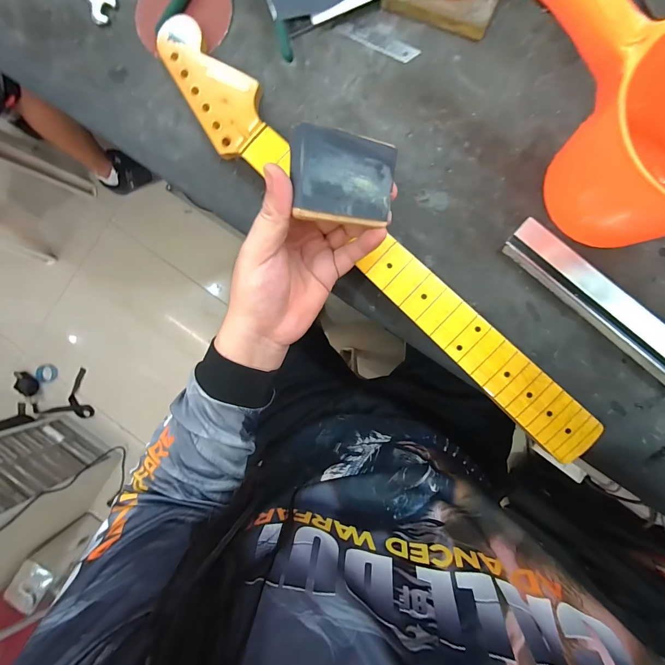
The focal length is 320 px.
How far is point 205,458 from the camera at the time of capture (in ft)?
1.046

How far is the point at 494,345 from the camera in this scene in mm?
328

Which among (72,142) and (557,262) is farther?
(72,142)

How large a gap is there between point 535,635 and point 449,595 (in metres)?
0.054

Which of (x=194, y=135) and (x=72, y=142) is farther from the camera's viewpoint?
(x=72, y=142)

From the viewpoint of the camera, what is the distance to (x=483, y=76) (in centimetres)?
35.4

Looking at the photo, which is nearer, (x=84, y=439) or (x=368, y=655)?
(x=368, y=655)

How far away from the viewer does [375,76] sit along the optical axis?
365mm

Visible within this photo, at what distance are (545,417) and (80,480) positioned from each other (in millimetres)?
1329

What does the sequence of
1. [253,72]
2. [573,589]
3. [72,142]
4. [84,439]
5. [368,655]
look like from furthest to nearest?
1. [84,439]
2. [72,142]
3. [253,72]
4. [573,589]
5. [368,655]

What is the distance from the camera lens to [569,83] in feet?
1.128

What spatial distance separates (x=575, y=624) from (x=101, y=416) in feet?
4.875

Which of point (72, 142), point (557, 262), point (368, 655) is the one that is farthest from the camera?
point (72, 142)

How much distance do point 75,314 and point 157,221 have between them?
19.08 inches

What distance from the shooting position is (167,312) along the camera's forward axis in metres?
1.320

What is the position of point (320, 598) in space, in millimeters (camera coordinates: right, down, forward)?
(-8, 178, 212)

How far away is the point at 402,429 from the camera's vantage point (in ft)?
1.428

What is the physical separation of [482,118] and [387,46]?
13.9cm

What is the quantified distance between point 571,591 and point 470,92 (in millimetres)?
483

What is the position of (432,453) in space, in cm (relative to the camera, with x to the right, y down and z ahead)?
(12.4, 14.9, 39.3)

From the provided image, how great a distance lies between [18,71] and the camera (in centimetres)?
40.7

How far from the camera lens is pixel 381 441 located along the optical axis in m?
0.402

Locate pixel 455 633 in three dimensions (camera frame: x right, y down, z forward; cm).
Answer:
(8.0, 19.7, 20.8)
